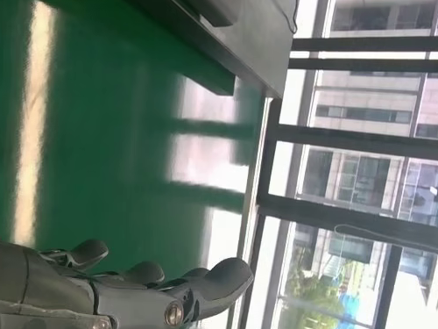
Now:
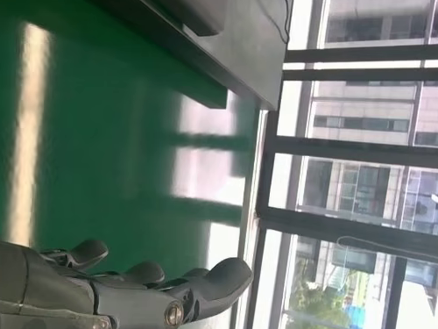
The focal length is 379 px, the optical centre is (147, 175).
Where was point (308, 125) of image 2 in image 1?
[311, 115]
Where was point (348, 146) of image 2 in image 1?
[349, 137]
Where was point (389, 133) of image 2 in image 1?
[391, 124]
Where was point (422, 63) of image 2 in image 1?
[427, 55]
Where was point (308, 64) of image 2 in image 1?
[313, 53]
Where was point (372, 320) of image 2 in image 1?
[365, 308]
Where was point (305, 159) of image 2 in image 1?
[306, 148]
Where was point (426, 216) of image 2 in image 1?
[423, 208]
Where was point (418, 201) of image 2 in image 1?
[416, 193]
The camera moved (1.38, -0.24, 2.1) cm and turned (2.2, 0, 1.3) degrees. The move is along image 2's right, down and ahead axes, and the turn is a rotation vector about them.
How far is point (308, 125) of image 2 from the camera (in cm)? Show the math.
In image 1: (311, 115)
Lens distortion: small
Corrected for the turn = (311, 115) rotated by (-2.2, 0, -1.3) degrees = (309, 126)
Disparity in x = 309 - 308 = 1 px, too small to triangulate
Estimated depth ≈ 327.0 cm
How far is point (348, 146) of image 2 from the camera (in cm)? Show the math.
In image 1: (349, 137)
Lens distortion: small
Corrected for the turn = (349, 137) rotated by (-2.2, 0, -1.3) degrees = (348, 147)
Disparity in y = 147 - 146 = 1 px, too small to triangulate
Estimated depth ≈ 303.5 cm
